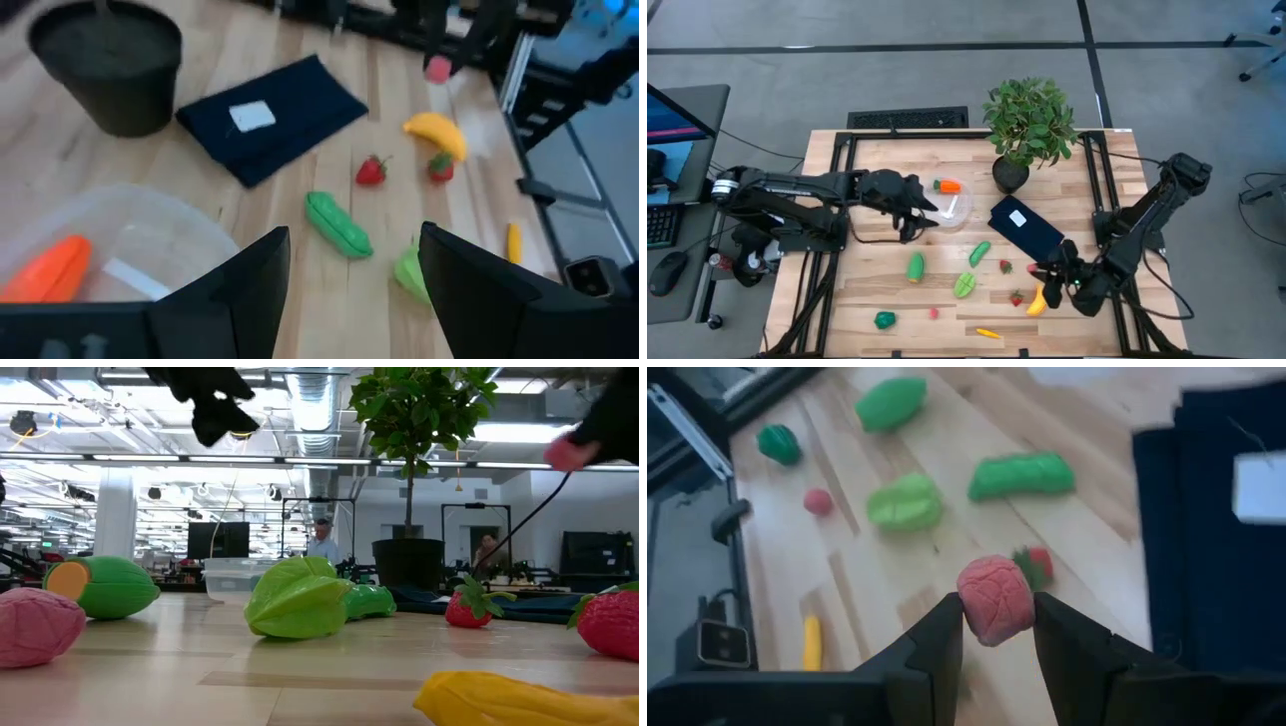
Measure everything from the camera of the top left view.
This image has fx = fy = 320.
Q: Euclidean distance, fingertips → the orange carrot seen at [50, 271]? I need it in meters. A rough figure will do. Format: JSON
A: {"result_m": 0.24}
